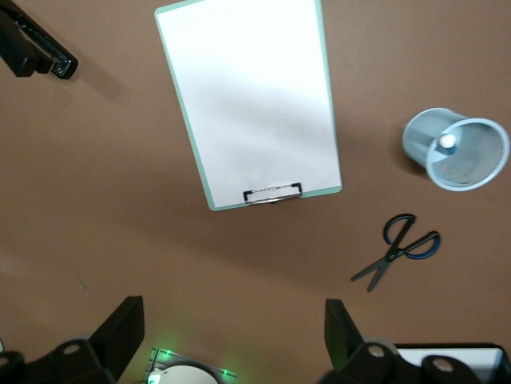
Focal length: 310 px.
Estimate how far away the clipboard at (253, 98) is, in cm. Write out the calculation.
Actual span ≈ 22.1 cm
Endpoints: (181, 107), (330, 90)
Span in pixels = √((330 - 181)² + (107 - 90)²) = 150 px
Depth = focal length × actual span / span in pixels = 310 × 22.1 / 150 = 45.7 cm
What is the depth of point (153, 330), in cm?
65.3
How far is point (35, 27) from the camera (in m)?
0.435
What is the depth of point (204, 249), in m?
0.563
